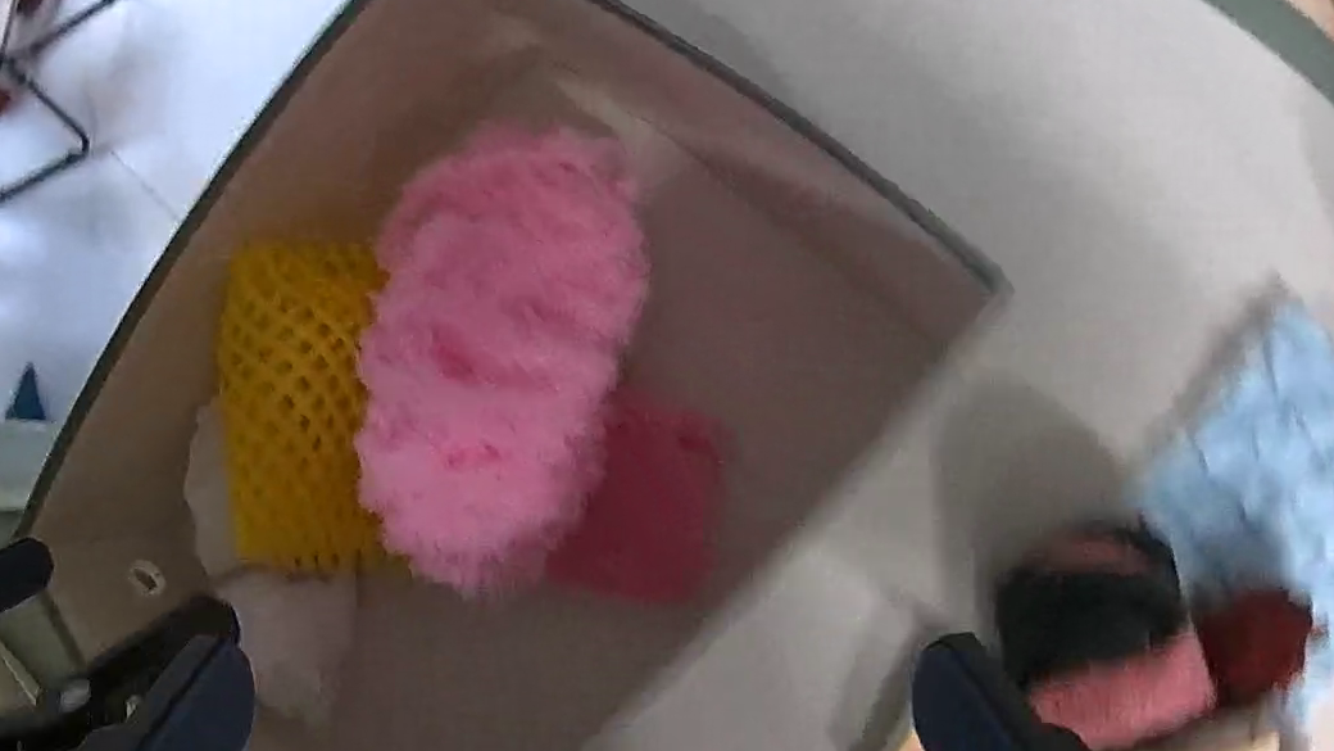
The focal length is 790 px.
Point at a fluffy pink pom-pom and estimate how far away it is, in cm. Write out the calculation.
Position in the image: (511, 250)
Opposite edges: (459, 588), (534, 135)
Size in pixels = sqrt((534 - 459)^2 + (588 - 135)^2) = 459 px
True size: about 14.1 cm
Distance from the camera = focal length * true size / size in pixels = 790 * 14.1 / 459 = 24.3 cm
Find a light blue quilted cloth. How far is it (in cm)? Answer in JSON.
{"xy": [1252, 448], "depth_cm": 19.8}
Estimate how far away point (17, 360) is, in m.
1.25
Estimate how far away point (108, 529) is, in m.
0.29
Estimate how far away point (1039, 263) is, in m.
0.24
